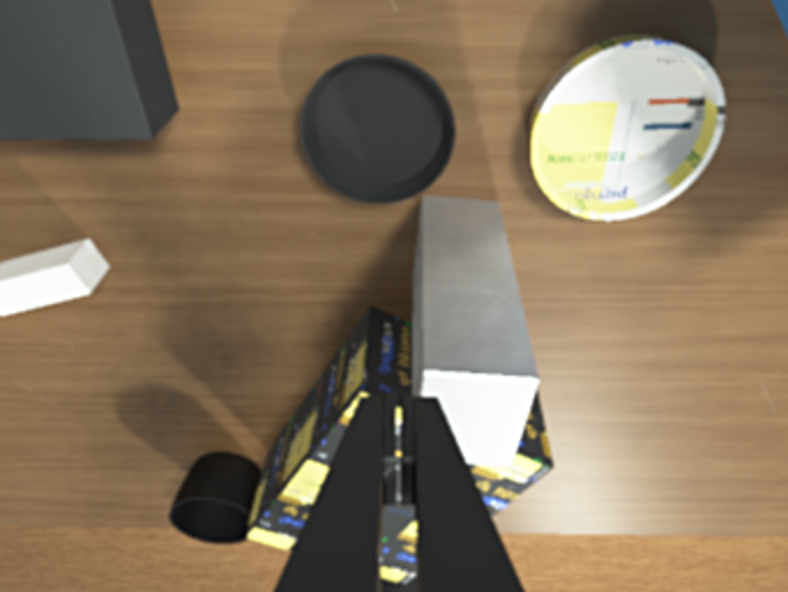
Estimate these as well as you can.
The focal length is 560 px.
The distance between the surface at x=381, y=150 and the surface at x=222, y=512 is 36 centimeters.
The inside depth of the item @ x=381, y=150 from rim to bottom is 1 centimeter.
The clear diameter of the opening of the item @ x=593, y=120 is 8 centimeters.
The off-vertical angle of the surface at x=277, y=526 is 90°.
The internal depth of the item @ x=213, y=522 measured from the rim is 4 centimeters.
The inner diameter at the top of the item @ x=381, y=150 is 7 centimeters.
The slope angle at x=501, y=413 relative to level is 0°.
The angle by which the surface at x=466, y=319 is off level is 90°.
